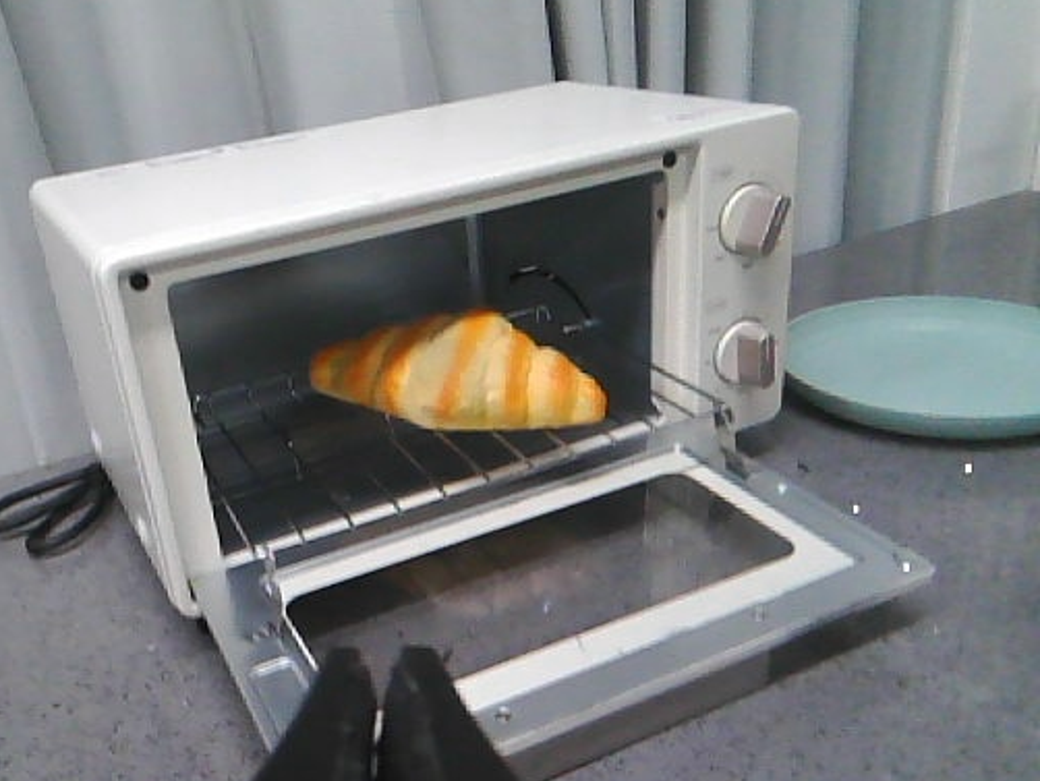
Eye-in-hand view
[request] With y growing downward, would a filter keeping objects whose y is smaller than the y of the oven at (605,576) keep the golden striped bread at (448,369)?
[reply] yes
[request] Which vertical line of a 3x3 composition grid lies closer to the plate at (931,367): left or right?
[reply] right
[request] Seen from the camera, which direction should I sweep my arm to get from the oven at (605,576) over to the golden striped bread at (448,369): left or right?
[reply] left
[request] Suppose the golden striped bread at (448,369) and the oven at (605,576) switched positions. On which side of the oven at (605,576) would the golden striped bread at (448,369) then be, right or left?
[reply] right
